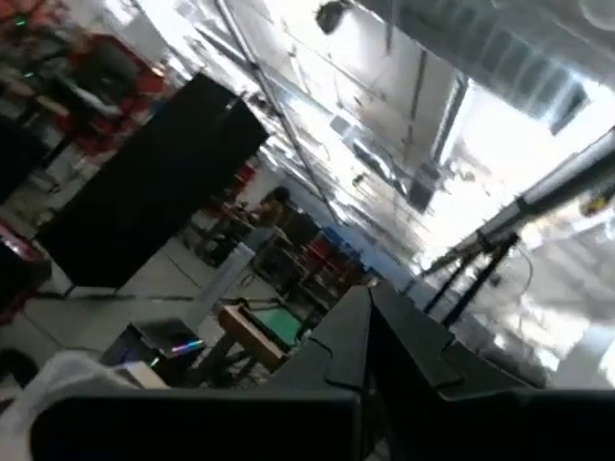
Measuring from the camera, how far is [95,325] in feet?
9.292

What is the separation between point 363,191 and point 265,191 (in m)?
1.088

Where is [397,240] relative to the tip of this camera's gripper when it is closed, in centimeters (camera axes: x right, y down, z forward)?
(98.3, 8.7, 442.5)

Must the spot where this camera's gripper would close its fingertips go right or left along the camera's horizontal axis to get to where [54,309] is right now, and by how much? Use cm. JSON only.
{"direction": "left", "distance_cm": 160.2}

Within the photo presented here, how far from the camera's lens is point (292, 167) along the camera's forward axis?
15.370ft

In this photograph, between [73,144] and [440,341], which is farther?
[73,144]

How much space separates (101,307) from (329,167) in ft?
8.706

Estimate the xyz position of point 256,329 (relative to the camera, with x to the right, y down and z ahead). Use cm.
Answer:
(-23.4, 46.5, 195.7)

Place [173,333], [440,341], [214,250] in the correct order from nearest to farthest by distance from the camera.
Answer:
1. [440,341]
2. [173,333]
3. [214,250]

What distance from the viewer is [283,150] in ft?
15.458

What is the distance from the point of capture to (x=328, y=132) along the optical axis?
464.4cm

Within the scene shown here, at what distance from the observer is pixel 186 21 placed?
4.508 meters

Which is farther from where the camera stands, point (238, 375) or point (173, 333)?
point (238, 375)

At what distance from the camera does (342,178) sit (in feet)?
15.188

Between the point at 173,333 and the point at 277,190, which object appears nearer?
the point at 173,333

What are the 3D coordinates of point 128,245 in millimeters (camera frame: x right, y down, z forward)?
(-1297, 109, 3105)

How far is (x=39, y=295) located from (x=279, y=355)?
1.815 m

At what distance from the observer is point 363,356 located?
0.067 meters

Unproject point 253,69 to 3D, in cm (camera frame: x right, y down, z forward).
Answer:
(-60.3, -180.0, 470.3)

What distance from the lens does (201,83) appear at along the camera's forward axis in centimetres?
318.8

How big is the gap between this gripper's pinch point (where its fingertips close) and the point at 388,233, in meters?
4.526

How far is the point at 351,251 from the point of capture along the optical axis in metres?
4.525

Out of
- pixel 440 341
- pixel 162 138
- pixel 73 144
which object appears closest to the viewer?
pixel 440 341

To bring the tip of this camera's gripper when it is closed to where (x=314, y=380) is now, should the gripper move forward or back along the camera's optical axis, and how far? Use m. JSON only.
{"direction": "back", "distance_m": 0.049}

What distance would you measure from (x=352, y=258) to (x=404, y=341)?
446.7cm

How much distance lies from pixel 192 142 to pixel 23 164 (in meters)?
1.504

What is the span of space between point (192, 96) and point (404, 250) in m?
2.651
